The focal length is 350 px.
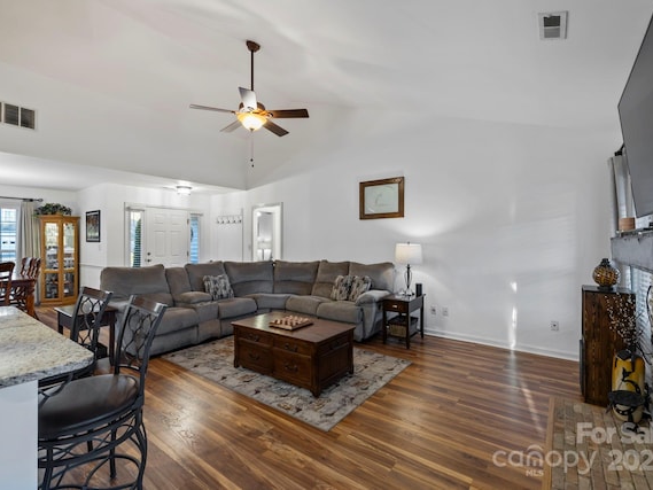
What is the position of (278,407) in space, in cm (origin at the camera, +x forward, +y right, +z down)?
(270, -38, 128)

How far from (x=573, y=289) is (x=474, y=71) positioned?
8.56 ft

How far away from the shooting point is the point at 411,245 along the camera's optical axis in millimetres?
4530

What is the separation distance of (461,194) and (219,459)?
391cm

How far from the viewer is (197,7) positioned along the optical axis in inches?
112

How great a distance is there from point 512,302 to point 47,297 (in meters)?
8.08

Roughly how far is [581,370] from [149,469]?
3250 millimetres

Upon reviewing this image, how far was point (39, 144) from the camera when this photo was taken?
436 cm

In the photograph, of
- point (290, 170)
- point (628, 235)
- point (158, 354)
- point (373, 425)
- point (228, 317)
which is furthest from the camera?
point (290, 170)

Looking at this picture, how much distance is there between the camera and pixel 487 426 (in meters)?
2.43

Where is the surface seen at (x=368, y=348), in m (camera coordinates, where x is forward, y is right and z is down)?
(4.15, 0.51, 1.24)

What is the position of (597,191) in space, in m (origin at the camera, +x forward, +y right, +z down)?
(3.62, 2.85, -0.57)

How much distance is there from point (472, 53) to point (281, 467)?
2.95 metres

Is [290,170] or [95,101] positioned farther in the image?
[290,170]

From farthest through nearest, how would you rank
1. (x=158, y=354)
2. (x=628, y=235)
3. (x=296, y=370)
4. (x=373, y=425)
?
(x=158, y=354) > (x=296, y=370) > (x=373, y=425) > (x=628, y=235)

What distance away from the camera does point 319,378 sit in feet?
9.59

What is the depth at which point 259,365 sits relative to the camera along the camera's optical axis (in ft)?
10.9

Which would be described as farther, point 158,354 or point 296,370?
point 158,354

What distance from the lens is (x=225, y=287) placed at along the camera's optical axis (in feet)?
16.5

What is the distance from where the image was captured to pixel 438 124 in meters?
4.62

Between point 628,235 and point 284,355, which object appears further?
point 284,355

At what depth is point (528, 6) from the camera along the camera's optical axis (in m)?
1.77

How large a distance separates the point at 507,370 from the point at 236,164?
226 inches
